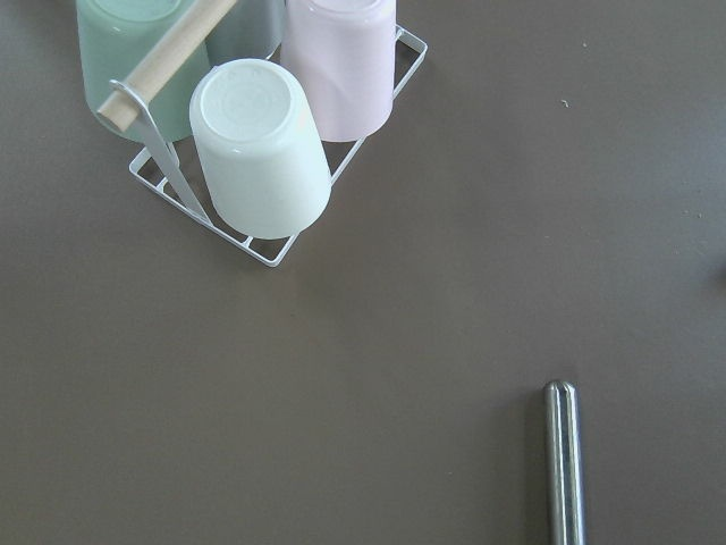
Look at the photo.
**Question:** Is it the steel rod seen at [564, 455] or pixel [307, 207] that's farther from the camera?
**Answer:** steel rod seen at [564, 455]

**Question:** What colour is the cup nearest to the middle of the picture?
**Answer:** It is white.

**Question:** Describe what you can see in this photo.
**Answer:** Several upside-down cups in pale colours sit in a wire holder with a wooden handle, near the top left of a dark, smooth surface. A shiny metal rod with a rounded end lies at the lower right, running off the bottom edge. The rest of the surface is mostly empty, with a few tiny specks on it.

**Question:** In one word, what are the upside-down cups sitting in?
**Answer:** Rack

